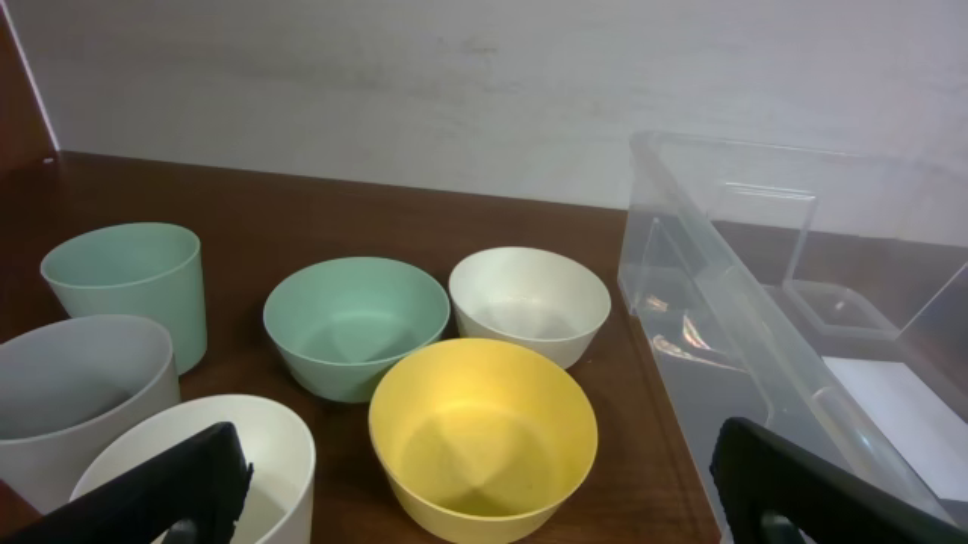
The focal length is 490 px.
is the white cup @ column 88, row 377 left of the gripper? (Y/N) Y
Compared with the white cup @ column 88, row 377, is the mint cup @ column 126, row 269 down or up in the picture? up
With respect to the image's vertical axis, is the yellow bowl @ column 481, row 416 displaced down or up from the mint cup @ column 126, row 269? down
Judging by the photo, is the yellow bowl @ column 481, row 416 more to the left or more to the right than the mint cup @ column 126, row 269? right
